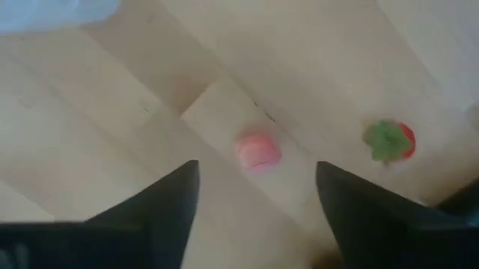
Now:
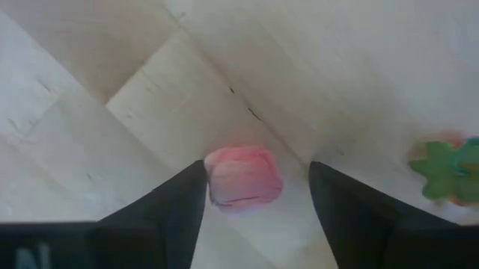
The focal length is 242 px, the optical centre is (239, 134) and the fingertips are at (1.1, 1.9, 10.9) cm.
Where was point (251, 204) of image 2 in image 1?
[263, 166]
